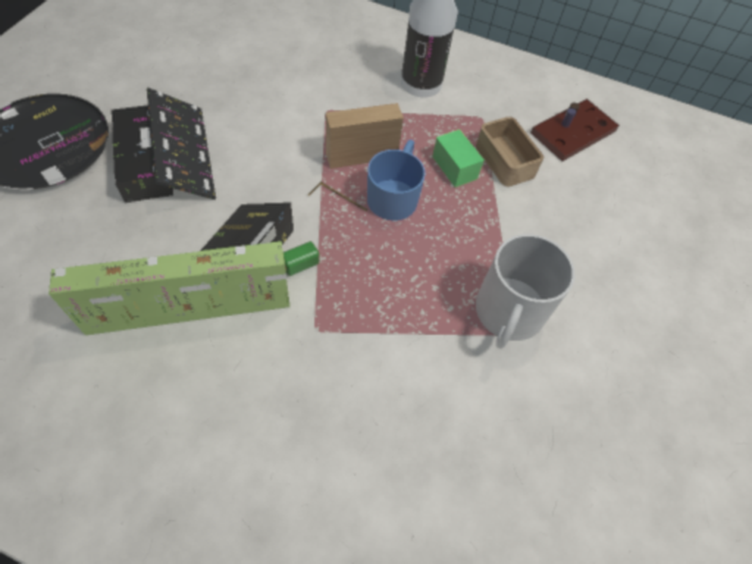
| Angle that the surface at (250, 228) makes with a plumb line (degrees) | 55 |
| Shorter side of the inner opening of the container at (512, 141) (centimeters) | 5 |
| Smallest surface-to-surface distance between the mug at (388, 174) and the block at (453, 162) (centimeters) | 3 |
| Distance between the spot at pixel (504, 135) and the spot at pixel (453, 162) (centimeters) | 13 |
